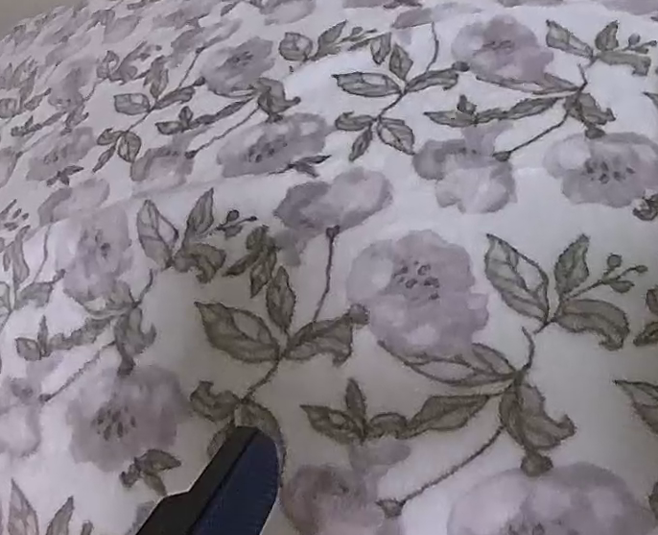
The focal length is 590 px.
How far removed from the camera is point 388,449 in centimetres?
24.5

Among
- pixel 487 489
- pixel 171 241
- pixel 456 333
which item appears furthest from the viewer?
pixel 171 241

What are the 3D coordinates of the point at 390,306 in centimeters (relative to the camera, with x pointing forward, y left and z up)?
(28.5, -3.0, -1.9)

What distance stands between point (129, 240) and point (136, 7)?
377 millimetres

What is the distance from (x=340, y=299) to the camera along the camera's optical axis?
29.7cm

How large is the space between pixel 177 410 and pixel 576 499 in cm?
19.3

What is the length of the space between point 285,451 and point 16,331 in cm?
22.0

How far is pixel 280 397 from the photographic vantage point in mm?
275

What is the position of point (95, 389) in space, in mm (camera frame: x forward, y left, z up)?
(310, 135, -66)

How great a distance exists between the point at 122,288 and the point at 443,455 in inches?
8.55

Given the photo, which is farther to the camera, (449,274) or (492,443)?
(449,274)

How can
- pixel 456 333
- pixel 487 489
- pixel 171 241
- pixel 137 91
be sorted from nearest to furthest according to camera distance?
1. pixel 487 489
2. pixel 456 333
3. pixel 171 241
4. pixel 137 91

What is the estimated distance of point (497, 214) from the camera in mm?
299

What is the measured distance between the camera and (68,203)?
1.374 feet

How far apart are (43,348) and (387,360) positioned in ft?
0.730

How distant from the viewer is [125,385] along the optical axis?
1.001ft

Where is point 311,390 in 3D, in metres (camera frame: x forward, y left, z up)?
(0.272, 0.009, -0.057)

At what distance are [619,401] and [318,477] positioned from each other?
0.134 metres

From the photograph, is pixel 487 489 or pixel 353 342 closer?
pixel 487 489

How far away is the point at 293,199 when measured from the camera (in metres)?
0.348

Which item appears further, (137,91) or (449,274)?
(137,91)

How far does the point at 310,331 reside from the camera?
11.47 inches

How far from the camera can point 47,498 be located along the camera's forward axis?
28.0cm
